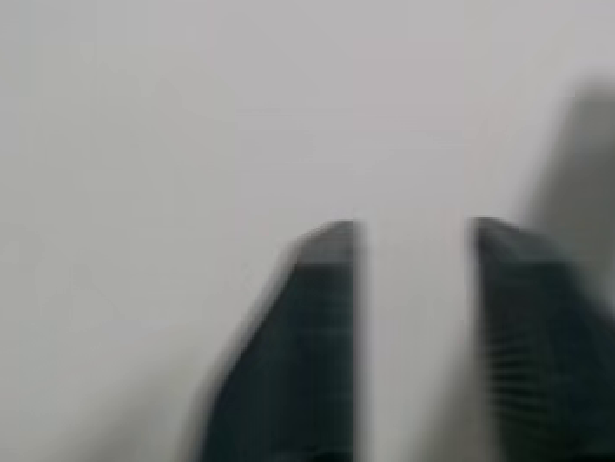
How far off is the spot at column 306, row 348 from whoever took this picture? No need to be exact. 7 centimeters.
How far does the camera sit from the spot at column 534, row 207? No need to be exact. 18 centimeters.
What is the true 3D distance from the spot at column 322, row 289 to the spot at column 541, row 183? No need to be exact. 13 centimeters.
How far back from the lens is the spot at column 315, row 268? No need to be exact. 8 centimeters.
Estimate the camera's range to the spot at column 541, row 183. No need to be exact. 19 centimeters.
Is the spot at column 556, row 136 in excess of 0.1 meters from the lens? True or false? True.
